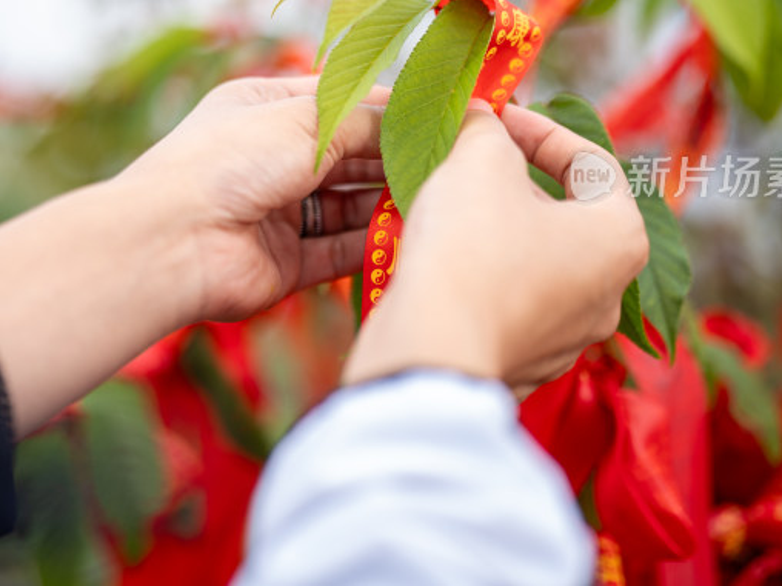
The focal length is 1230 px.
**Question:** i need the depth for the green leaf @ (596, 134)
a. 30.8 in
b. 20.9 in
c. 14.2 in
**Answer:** b. 20.9 in

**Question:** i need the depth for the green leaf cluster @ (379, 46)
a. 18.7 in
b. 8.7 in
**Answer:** a. 18.7 in

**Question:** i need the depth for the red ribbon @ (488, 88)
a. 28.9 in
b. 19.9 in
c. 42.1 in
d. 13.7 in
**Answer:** b. 19.9 in

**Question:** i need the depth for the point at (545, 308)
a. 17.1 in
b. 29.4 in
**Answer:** a. 17.1 in

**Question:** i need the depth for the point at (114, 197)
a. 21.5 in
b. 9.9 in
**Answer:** a. 21.5 in

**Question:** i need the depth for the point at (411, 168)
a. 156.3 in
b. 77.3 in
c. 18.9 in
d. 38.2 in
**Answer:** c. 18.9 in

